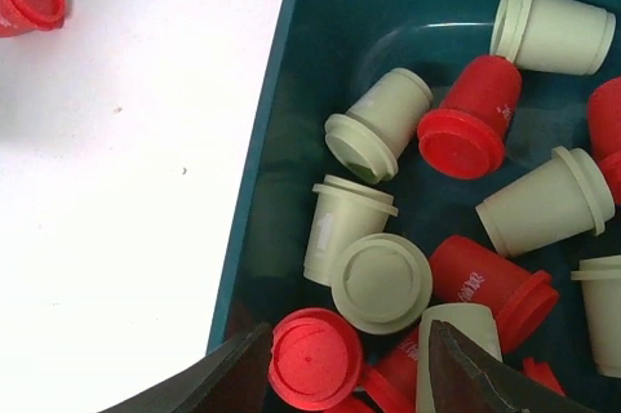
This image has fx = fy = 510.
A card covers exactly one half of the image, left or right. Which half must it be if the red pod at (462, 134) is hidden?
Right.

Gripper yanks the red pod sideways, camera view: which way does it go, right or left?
Left.

